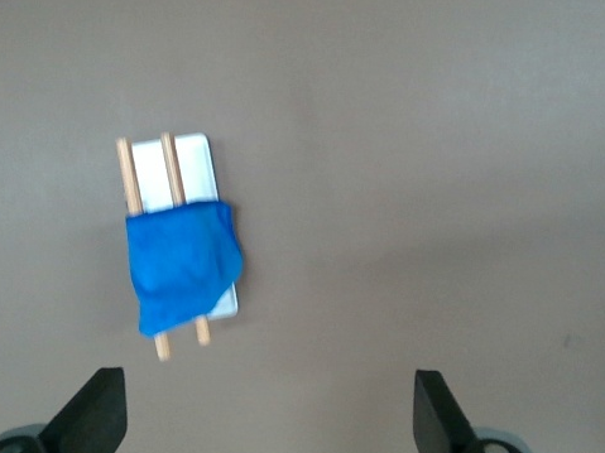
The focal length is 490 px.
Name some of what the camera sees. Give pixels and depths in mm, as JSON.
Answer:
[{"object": "white tray", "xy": [197, 152], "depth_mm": 642}, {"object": "bright blue towel", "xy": [185, 261], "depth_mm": 547}]

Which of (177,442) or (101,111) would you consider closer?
(101,111)

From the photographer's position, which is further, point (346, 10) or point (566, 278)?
point (566, 278)

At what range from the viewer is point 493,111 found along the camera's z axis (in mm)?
655

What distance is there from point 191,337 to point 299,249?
0.634 feet

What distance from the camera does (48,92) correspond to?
0.629m

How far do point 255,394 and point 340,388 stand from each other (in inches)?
4.68

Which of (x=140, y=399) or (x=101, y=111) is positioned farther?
(x=140, y=399)

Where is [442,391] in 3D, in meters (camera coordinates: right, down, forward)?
(0.038, 0.045, 0.135)

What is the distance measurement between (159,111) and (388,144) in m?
0.306

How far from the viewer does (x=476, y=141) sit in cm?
65.9

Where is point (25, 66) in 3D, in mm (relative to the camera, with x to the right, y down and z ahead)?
(-359, -208, 624)

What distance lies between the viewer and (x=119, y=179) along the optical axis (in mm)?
647

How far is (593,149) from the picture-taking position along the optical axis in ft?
2.187

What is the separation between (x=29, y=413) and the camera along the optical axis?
679 mm

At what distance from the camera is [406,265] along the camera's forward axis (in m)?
0.675

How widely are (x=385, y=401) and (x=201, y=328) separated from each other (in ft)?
0.969

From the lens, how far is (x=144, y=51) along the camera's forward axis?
2.059 feet
